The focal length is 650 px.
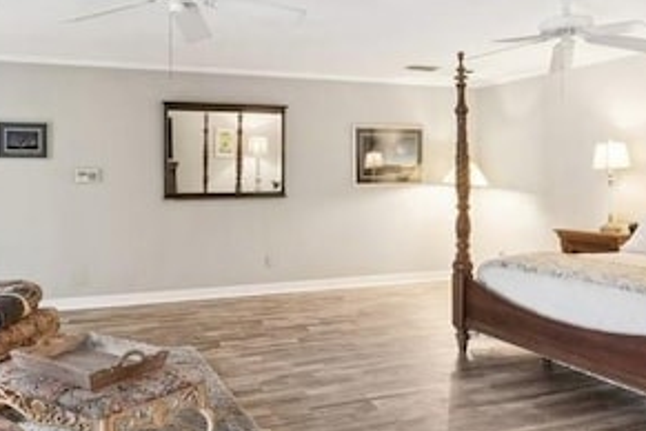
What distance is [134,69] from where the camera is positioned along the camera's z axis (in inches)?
246

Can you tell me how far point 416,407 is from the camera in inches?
145

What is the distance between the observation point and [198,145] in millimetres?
6508

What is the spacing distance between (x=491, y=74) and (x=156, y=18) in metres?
4.05

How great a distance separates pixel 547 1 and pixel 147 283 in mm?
4424

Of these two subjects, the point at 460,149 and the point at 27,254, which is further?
the point at 27,254

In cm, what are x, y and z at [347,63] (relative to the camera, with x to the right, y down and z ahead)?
(23, -152, 637)

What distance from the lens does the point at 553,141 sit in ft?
22.7

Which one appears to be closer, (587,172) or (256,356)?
(256,356)

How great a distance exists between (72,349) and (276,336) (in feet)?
7.94

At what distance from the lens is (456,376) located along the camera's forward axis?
4.25 meters

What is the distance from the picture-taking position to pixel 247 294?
22.3 ft

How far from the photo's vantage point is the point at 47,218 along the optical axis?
6.01 m

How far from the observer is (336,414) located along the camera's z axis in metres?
3.58

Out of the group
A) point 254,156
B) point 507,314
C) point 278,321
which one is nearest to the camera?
point 507,314

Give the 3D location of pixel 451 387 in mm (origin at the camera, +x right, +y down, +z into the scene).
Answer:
(761, 1016, 4035)

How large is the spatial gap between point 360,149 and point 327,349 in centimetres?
304

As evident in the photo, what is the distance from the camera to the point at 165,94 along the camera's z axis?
20.9ft

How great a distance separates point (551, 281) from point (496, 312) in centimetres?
54

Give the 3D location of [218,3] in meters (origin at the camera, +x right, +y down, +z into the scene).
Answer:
(-0.66, -1.34, 3.99)

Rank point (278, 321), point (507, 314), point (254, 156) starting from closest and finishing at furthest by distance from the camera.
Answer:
point (507, 314)
point (278, 321)
point (254, 156)

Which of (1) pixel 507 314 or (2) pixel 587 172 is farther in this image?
(2) pixel 587 172

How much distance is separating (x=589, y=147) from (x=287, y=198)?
3.06 m
